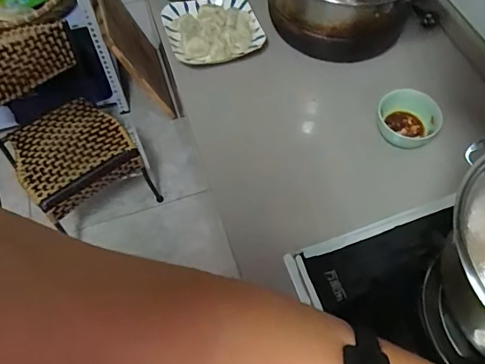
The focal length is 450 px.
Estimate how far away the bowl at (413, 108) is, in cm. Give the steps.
Opposite edges: (377, 118), (443, 118)
Actual span ≈ 11.9 cm
Span in the image = 443 - 377 = 66 px
Depth = focal length × actual span / span in the image = 450 × 11.9 / 66 = 81.1 cm
